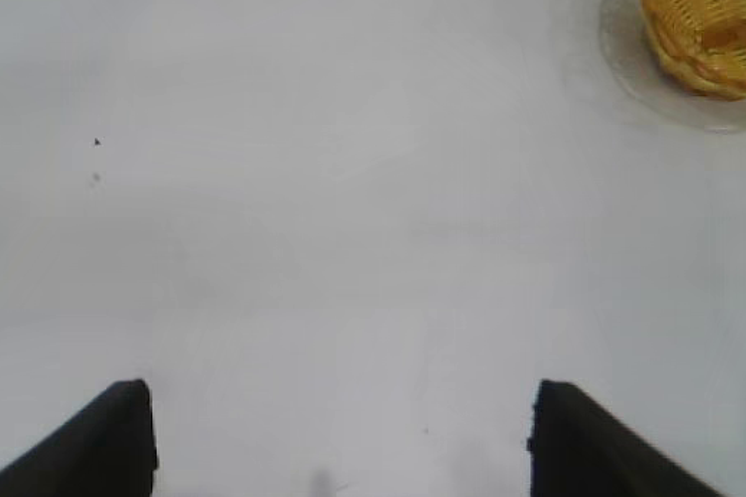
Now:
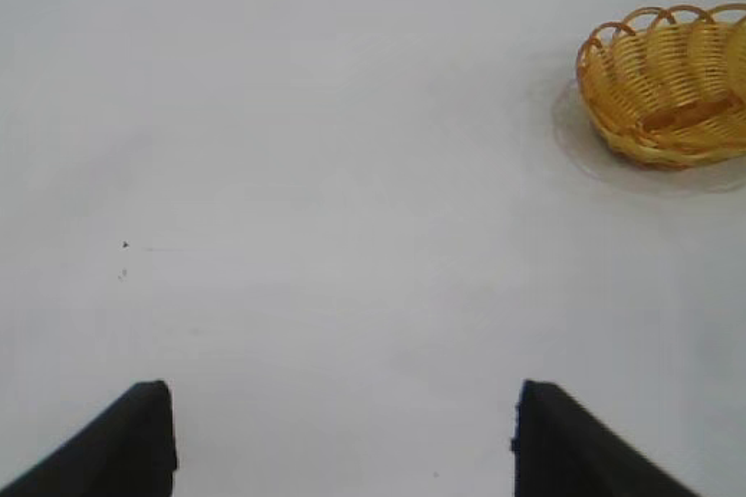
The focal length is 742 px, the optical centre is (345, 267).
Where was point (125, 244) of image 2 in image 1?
[96, 142]
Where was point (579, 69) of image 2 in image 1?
out of view
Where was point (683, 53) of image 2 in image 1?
out of view
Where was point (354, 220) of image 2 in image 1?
[362, 134]
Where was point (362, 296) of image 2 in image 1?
[366, 230]
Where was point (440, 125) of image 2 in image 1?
[469, 17]
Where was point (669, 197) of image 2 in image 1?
[715, 132]
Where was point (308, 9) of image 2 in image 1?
out of view
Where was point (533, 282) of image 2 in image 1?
[554, 226]
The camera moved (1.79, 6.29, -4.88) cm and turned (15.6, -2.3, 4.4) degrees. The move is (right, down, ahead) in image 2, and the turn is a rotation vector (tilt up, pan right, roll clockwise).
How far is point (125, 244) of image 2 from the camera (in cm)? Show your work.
In image 1: (96, 142)
Lens distortion: small
With the camera's turn undone = (96, 142) rotated by (-15.6, 2.3, -4.4) degrees = (129, 364)
Parallax in y = 364 - 244 = 120 px
Pixels from centre = 364 - 267 = 97 px
Depth = (focal length × move down - pixels from centre × move ahead) / parallax = (742 × 6.29 - 97 × (-4.88)) / 120 = (4667.18 - (-473.36)) / 120 = 5140.54 / 120 = 42.8 cm
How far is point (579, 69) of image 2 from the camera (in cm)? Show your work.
In image 1: out of view, so can't triangulate
Estimated depth ≈ 45.0 cm
